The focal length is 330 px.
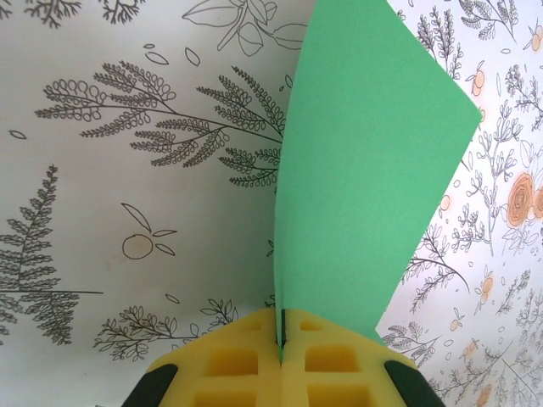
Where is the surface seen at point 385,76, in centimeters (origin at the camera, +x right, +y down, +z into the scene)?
(3.5, -4.0, 10.4)

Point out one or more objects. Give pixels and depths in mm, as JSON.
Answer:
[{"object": "paper", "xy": [366, 170], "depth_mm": 108}]

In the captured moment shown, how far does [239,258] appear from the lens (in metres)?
0.118

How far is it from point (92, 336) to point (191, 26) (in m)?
0.094

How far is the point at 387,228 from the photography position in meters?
0.121

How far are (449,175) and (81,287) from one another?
0.448 feet

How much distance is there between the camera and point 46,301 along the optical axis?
0.088 m

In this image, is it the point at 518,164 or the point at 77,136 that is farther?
the point at 518,164

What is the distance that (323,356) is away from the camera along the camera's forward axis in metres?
0.071

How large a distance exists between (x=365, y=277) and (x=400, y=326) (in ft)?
0.267

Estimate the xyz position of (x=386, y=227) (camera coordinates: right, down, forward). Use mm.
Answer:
(41, 9, 120)

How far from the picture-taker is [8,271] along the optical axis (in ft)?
0.269

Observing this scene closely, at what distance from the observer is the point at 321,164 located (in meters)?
0.099

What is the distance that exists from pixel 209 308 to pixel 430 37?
15.2 centimetres

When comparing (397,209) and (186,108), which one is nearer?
(186,108)

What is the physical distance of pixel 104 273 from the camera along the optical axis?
0.094m

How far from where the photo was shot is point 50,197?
0.084 meters

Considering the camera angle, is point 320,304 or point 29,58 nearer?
point 29,58
